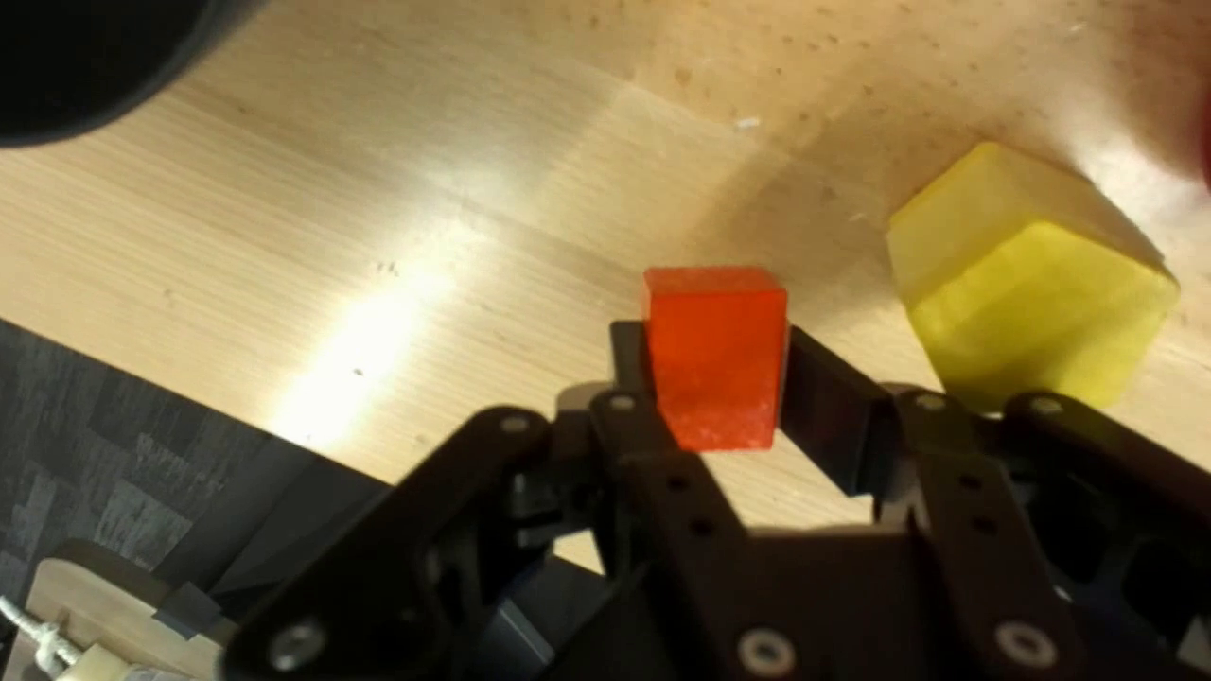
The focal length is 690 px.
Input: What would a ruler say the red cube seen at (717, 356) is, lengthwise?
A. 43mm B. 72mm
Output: A
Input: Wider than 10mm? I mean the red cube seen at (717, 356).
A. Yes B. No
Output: A
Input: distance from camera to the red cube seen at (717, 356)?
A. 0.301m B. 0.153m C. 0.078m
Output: B
